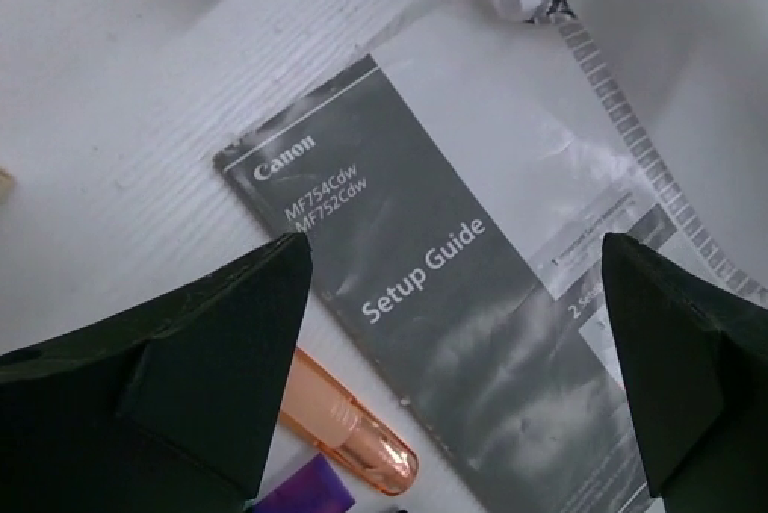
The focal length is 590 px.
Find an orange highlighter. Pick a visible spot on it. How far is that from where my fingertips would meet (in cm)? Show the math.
Where the fingertips would meet: at (451, 245), depth ≈ 14.9 cm
Orange highlighter: at (321, 410), depth ≈ 24.4 cm
Ahead = object depth − fingertip depth = 24.4 − 14.9 = 9.5 cm
Right of the fingertips ≈ -5.8 cm
Down from the fingertips ≈ 7.9 cm
Straight-line distance = √(ahead² + right² + down²) = √(9.5² + (-5.8)² + 7.9²) = 13.6 cm
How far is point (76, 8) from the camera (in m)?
0.254
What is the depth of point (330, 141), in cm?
28.2
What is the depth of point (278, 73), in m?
0.281
